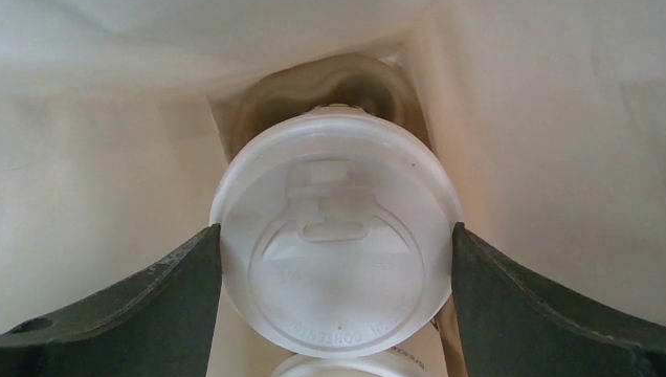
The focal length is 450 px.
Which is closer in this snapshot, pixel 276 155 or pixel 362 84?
pixel 276 155

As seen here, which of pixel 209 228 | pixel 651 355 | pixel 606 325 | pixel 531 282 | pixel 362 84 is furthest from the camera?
pixel 362 84

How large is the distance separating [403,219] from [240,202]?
5.1 centimetres

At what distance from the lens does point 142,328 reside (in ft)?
0.277

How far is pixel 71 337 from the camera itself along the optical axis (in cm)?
6.7

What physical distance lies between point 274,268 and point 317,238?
17 mm

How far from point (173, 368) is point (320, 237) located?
0.059 meters

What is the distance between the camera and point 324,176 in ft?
0.460

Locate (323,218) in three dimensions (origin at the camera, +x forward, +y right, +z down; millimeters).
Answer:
(142, -3, 9)

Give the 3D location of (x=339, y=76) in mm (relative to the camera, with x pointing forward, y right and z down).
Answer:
(258, 4, -64)

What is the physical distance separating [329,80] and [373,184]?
0.439ft

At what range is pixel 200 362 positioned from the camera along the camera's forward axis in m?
0.119

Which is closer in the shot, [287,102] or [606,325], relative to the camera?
[606,325]

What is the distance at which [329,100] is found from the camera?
0.840 feet

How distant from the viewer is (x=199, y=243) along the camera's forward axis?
0.125 meters

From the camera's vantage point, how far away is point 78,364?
64mm

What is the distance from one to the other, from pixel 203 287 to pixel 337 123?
62mm

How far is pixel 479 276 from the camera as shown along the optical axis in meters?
0.115

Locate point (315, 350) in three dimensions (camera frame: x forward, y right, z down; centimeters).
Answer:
(15.4, -0.6, 5.5)

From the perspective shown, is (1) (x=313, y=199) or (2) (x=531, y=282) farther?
(1) (x=313, y=199)

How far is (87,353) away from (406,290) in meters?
0.100

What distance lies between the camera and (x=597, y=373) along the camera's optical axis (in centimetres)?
6.3

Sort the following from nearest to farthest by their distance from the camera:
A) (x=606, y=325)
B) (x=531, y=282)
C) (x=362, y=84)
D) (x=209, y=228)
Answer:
(x=606, y=325) → (x=531, y=282) → (x=209, y=228) → (x=362, y=84)
